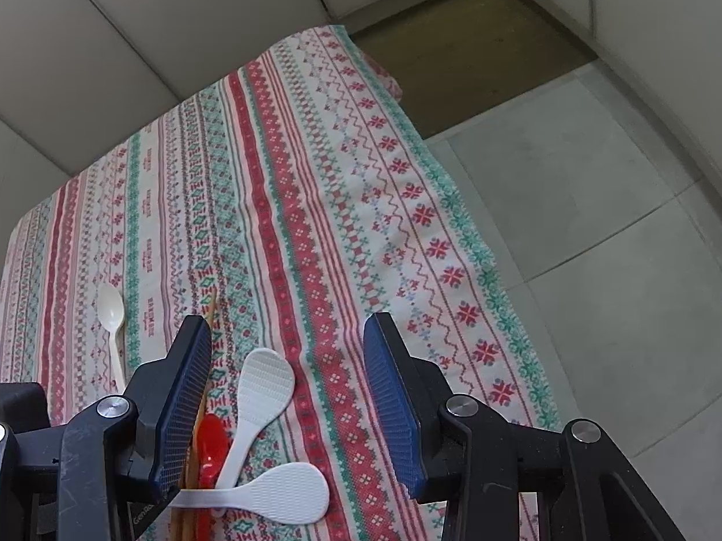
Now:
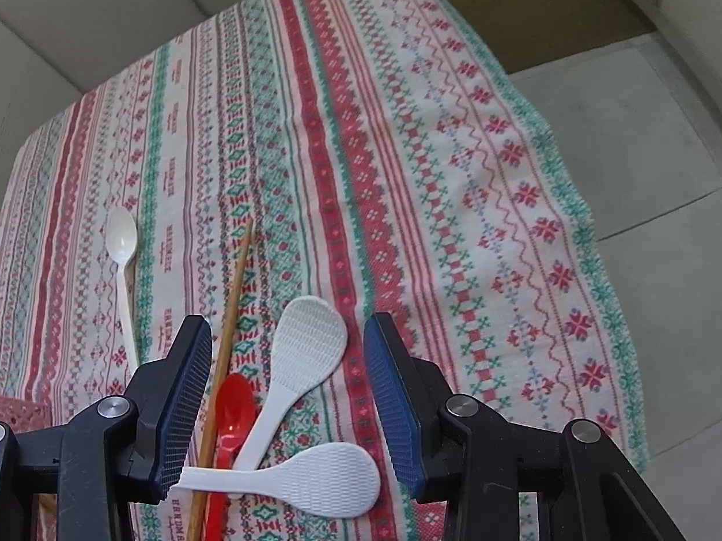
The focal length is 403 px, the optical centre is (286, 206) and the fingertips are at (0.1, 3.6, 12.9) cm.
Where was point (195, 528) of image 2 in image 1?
out of view
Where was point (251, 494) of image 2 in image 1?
[231, 509]
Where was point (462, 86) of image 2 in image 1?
[383, 160]
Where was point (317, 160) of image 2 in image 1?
[266, 235]
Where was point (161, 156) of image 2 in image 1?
[139, 237]
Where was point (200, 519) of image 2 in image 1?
[191, 536]
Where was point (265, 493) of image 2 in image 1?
[242, 507]
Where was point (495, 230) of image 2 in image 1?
[410, 281]
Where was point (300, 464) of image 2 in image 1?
[268, 480]
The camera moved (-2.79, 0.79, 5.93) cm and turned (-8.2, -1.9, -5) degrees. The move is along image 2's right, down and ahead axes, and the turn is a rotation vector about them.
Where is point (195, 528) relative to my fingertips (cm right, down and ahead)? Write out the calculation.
Same point in image 1: out of view, so can't triangulate
Depth by eye ~ 18.5 cm
Right of the camera ~ -5.6 cm
Down from the camera ~ 19.8 cm
From the fingertips = (right, down, depth) - fingertips = (-5.6, 19.8, 18.5) - (0.1, 3.6, 12.9) = (-5.7, 16.2, 5.6) cm
Between the fingers? no
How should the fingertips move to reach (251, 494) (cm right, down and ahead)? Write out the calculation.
Same point in image 1: (231, 509)
Lens distortion: too large to triangulate
Depth by eye ~ 19.3 cm
Right of the camera ~ -2.0 cm
Down from the camera ~ 17.0 cm
From the fingertips = (right, down, depth) - fingertips = (-2.0, 17.0, 19.3) - (0.1, 3.6, 12.9) = (-2.1, 13.4, 6.4) cm
Between the fingers? no
